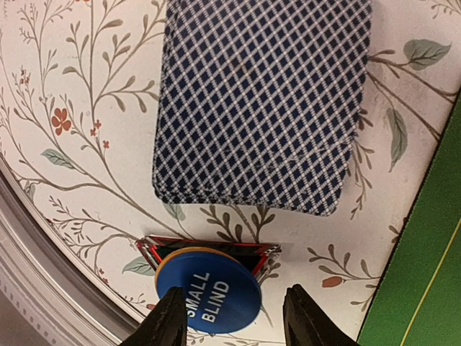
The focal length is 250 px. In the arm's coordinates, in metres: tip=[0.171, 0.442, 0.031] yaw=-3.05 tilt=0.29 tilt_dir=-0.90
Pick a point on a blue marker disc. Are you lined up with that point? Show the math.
Blue marker disc: at (221, 291)
Spot straight below the gripper: (234, 297)
Gap right in the picture ≈ -0.004 m
Gap up in the picture ≈ 0.006 m
Picture right, in the arm's axes = (cos(yaw), sin(yaw)) = (cos(-3.05), sin(-3.05)) = (-0.996, -0.091)
Picture up, in the arm's axes = (-sin(yaw), cos(yaw)) = (0.091, -0.996)
Move = gap right * picture right + gap up * picture up = -0.004 * (-0.996, -0.091) + 0.006 * (0.091, -0.996) = (0.005, -0.006) m
New position = tip + move = (0.171, 0.442) + (0.005, -0.006) = (0.176, 0.436) m
Distance to move = sqrt(0.005^2 + (-0.006)^2) = 0.008 m
Lined up (within 0.02 m)? 0.008 < 0.02, so yes
